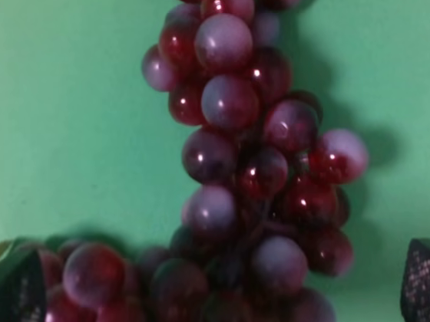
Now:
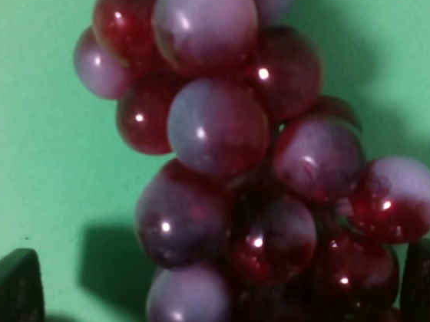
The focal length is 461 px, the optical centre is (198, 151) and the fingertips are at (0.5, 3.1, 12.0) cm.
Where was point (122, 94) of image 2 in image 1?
[172, 88]
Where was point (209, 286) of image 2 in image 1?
[223, 196]
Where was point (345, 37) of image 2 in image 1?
[315, 59]
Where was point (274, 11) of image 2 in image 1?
[265, 39]
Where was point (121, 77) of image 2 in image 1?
[172, 77]
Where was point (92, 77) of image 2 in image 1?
[153, 78]
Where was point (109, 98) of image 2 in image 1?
[163, 91]
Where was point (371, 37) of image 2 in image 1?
[330, 60]
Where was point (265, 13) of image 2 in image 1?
[259, 40]
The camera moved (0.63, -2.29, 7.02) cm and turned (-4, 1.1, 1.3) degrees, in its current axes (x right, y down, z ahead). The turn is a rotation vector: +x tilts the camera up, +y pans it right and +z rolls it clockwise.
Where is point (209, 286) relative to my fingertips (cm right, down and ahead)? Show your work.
Match in image 1: (223, 196)
Lens distortion: small
Without the rotation = (223, 196) rotated by (4, -1.1, -1.3) degrees = (215, 163)
Disparity in y = 163 - 286 = -123 px
Pixels from centre = 163 - 151 = 12 px
Depth = (focal length × move down - pixels from centre × move ahead) / disparity = (461 × (-2.29) - 12 × 7.02) / (-123) = (-1055.69 - 84.24) / (-123) = -1139.93 / (-123) = 9.3 cm
Right of the camera = (x - centre x) × depth / focal length = (209 - 198) × 9.3 / 461 = 0.2 cm
Down from the camera = (y - centre y) × depth / focal length = (286 - 151) × 9.3 / 461 = 2.7 cm
Offset = (right, down, depth) - fingertips = (0.2, 2.7, 9.3) - (0.5, 3.1, 12.0) = (-0.3, -0.4, -2.7) cm
Would the fingertips close on that exact spot? maybe
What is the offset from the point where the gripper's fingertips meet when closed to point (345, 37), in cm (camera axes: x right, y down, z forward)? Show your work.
Match in image 1: (315, 59)
Lens distortion: small
Without the rotation = (315, 59) rotated by (4, -1.1, -1.3) degrees = (305, 23)
Disparity in x = 305 - 345 = -40 px
Pixels from centre = 305 - 198 = 107 px
Depth = (focal length × move right - pixels from centre × move ahead) / disparity = (461 × 0.63 - 107 × 7.02) / (-40) = (290.43 - 751.14) / (-40) = -460.71 / (-40) = 11.5 cm
Right of the camera = (x - centre x) × depth / focal length = (345 - 198) × 11.5 / 461 = 3.7 cm
Down from the camera = (y - centre y) × depth / focal length = (37 - 151) × 11.5 / 461 = -2.8 cm
Offset = (right, down, depth) - fingertips = (3.7, -2.8, 11.5) - (0.5, 3.1, 12.0) = (3.2, -5.9, -0.5) cm
Would the fingertips close on that exact spot? no
